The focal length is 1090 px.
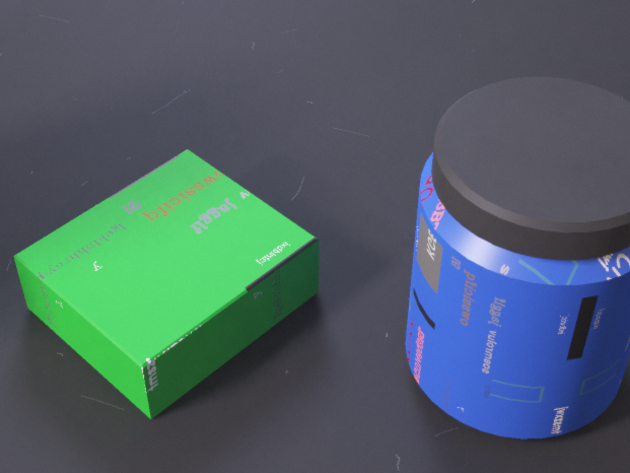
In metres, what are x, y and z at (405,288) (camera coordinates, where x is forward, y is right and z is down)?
(0.421, 0.035, 0.020)

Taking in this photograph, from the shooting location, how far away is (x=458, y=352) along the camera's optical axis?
348 mm

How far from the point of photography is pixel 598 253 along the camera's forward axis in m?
0.309

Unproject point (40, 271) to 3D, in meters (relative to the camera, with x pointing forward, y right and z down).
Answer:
(0.386, -0.097, 0.012)

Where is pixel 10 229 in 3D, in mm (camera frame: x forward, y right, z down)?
(443, -124, -3)

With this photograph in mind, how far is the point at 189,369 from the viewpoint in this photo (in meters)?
0.378

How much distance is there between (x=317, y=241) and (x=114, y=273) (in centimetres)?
7.4

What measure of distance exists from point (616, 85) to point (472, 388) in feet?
0.710

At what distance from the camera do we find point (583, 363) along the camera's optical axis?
0.340 metres

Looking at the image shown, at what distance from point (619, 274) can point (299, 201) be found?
0.561 ft

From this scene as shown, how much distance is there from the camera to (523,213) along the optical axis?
0.997 feet

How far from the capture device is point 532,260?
31.3 centimetres

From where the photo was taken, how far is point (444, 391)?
36.6cm

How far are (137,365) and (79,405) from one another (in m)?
0.037

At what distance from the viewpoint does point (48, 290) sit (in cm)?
38.5

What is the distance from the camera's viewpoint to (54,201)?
0.455m
